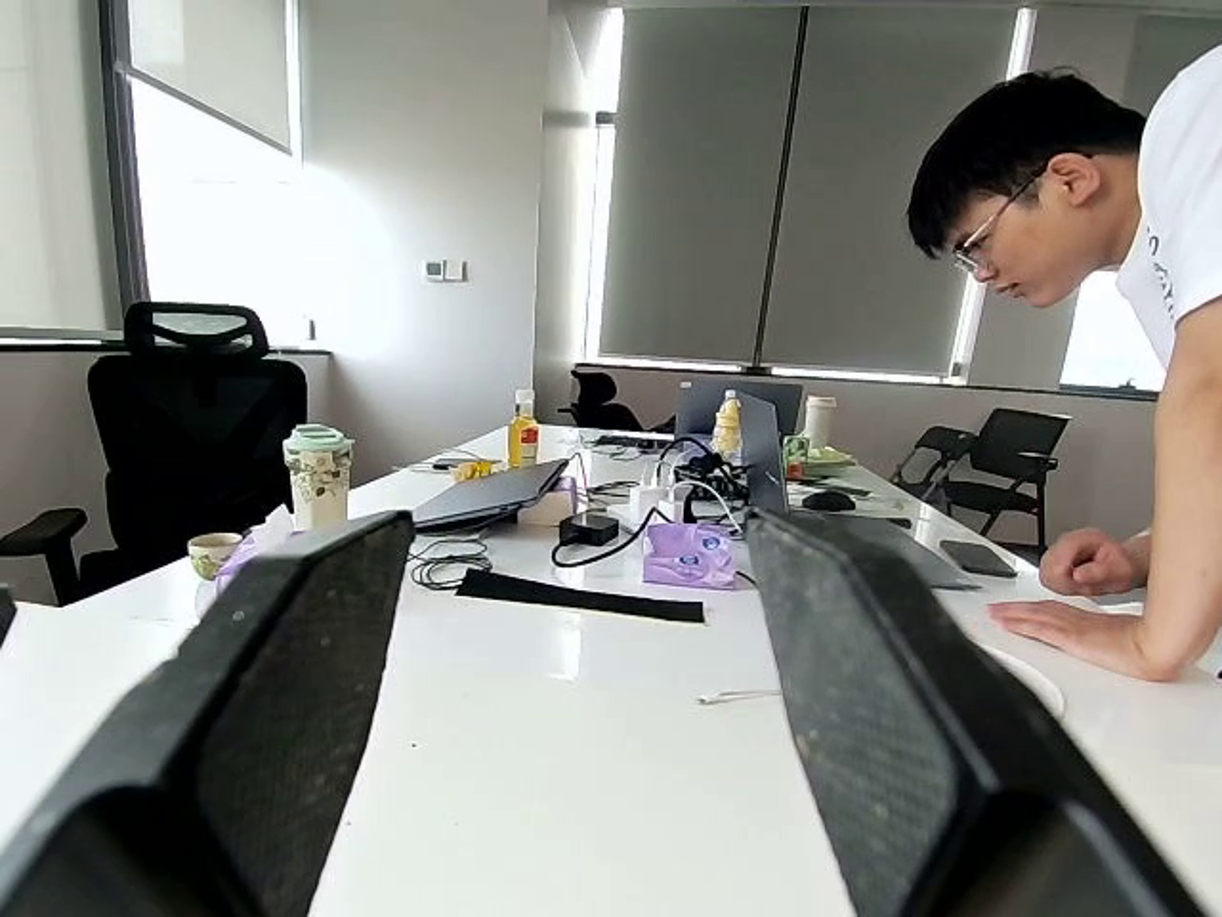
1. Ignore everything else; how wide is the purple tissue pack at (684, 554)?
10.9 cm.
